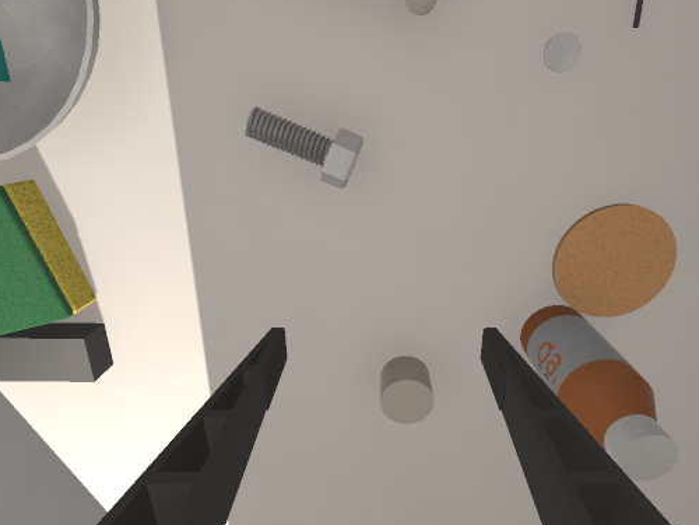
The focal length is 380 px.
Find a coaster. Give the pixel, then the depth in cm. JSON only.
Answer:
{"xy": [614, 261], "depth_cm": 25.5}

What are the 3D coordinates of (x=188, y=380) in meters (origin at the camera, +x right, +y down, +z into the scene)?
(-0.128, 0.092, 0.330)

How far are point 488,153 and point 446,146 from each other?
29 millimetres

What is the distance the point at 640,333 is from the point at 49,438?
1.633 ft

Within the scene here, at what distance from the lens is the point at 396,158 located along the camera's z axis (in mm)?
245

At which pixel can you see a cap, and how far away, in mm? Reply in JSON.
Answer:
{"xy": [406, 389], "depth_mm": 282}

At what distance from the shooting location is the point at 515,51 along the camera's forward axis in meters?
0.213

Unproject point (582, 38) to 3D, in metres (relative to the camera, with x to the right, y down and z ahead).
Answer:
(0.144, -0.139, 0.206)

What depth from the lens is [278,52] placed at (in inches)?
8.91

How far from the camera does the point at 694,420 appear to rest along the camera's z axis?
1.008 feet

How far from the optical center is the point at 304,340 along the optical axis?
1.006ft

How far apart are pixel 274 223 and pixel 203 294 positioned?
0.081 meters

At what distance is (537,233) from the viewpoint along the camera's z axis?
256 millimetres

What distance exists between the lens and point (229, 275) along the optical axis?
289 millimetres

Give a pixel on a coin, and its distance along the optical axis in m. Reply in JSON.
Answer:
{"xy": [562, 52], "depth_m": 0.208}

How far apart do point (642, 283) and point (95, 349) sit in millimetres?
409

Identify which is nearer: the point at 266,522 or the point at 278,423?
the point at 278,423

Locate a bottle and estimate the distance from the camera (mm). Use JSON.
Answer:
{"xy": [600, 391], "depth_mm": 205}

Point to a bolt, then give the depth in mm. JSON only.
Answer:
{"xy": [308, 144], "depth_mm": 224}

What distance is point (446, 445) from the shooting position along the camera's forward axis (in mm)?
337
